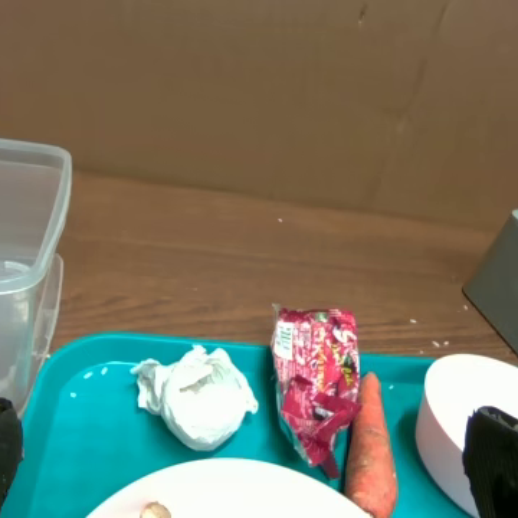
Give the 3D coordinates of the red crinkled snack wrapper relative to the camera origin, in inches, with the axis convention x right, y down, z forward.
(2.1, 2.3, 13.6)
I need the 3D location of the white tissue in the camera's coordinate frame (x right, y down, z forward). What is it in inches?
(-1.2, 3.1, 11.1)
